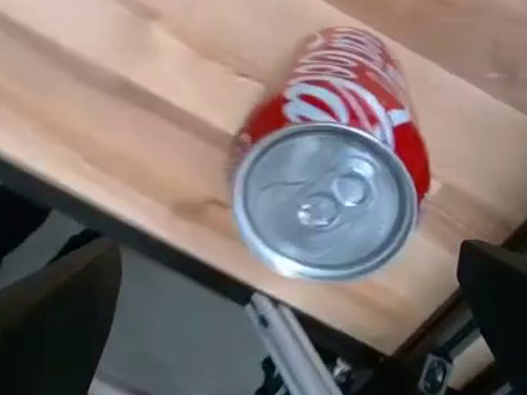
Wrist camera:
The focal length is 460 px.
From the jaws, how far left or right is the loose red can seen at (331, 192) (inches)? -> 0.4 in right
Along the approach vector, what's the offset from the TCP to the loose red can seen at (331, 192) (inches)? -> around 0.8 in
